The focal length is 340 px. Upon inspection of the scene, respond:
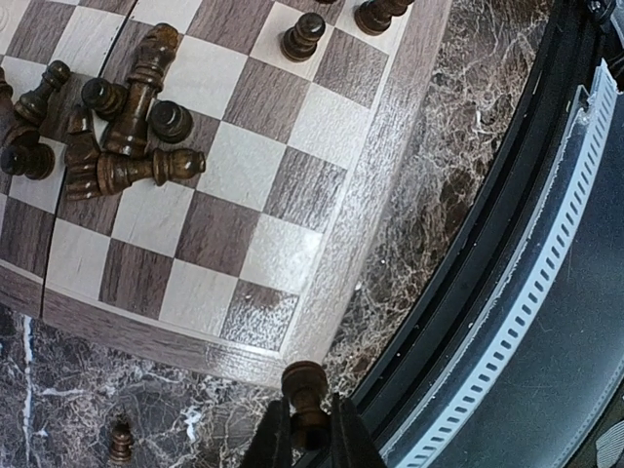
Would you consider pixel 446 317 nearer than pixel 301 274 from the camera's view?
No

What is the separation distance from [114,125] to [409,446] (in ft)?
0.945

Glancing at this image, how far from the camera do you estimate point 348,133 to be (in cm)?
14.4

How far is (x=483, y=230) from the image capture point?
0.203m

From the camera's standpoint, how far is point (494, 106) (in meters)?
0.189

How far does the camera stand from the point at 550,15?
19.0cm

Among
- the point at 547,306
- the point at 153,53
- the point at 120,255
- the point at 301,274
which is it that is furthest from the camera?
the point at 547,306

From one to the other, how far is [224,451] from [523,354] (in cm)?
25.4

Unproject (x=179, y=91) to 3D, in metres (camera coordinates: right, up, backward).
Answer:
(-0.051, 0.059, -0.123)

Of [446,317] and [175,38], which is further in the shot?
[446,317]

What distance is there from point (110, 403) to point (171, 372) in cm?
5.0

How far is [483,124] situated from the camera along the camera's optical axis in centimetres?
18.9

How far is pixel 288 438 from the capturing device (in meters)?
0.067

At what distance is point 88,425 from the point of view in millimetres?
163

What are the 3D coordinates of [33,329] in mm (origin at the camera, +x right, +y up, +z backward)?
(-157, -55, -146)

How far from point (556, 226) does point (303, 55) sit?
0.777 feet

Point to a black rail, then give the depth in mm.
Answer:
(487, 244), 206 mm

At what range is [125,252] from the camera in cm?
13.0
